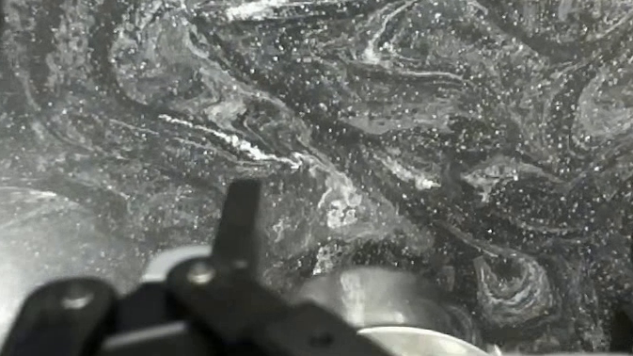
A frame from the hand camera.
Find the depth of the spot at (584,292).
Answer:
472 mm
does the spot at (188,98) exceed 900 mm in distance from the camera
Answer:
no
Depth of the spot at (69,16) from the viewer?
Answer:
392 mm
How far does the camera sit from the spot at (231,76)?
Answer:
409 mm
